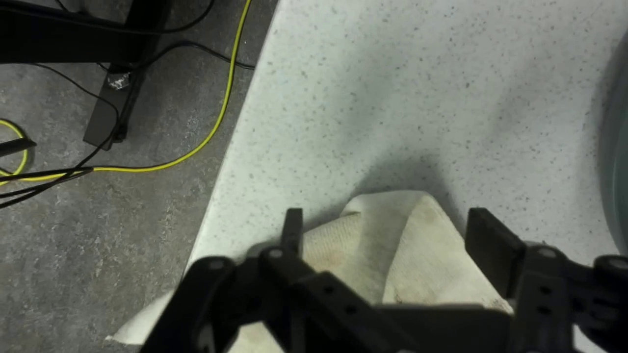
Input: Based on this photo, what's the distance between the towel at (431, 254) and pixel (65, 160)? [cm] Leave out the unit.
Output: 118.4
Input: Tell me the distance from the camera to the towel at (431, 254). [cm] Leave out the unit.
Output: 22.5
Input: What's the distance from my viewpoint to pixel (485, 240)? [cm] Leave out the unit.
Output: 14.6
